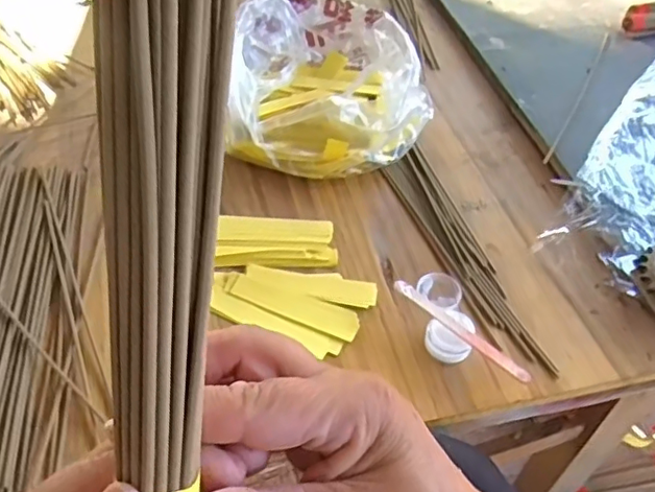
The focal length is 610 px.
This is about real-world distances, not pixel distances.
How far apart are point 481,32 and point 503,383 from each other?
49.5cm

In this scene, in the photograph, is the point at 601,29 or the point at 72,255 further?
the point at 601,29

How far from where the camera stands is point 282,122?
57.3 cm

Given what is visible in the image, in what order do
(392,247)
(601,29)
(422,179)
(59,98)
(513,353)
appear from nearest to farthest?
(513,353), (392,247), (422,179), (59,98), (601,29)

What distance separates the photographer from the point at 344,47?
0.728 meters

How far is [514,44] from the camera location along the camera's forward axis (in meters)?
0.771

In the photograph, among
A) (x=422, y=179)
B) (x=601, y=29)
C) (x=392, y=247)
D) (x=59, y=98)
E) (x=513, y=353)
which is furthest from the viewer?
(x=601, y=29)

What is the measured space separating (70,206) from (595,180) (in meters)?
0.491

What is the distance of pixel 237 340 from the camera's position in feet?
0.654

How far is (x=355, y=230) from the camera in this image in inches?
22.45

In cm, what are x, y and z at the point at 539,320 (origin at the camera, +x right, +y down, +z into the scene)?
(17.6, 6.2, 51.1)

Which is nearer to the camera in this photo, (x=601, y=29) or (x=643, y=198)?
(x=643, y=198)

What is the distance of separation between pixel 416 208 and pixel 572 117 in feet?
0.709

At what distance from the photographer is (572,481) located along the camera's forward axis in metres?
0.753

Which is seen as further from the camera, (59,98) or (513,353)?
(59,98)

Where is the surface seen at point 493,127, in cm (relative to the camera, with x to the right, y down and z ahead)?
(18.6, -13.2, 68.2)

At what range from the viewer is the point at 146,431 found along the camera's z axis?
0.517 ft

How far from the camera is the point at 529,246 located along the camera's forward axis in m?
0.565

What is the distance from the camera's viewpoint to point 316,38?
0.718 meters

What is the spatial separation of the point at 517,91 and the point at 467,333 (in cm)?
36.2

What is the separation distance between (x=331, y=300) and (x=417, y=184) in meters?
0.170

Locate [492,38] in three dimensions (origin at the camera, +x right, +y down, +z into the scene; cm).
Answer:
(21.1, -26.5, 77.8)

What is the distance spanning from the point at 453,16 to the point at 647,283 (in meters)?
0.457
